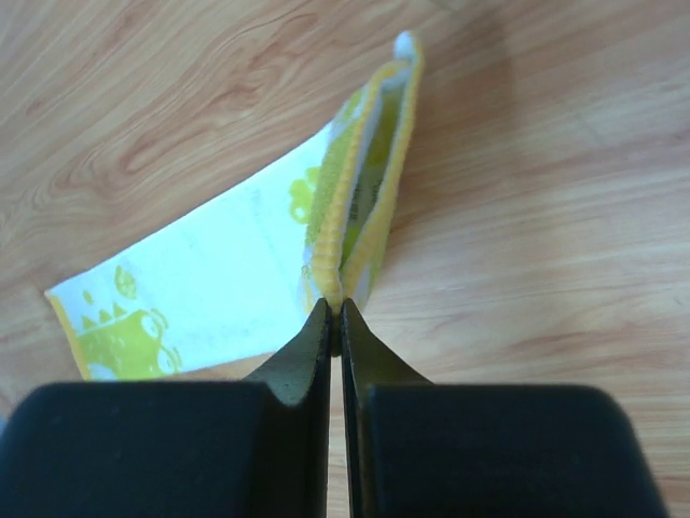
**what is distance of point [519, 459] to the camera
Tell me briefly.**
That's 3 centimetres.

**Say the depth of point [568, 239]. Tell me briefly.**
Depth: 21 centimetres.

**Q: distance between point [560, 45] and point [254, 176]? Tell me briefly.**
Around 19 centimetres.

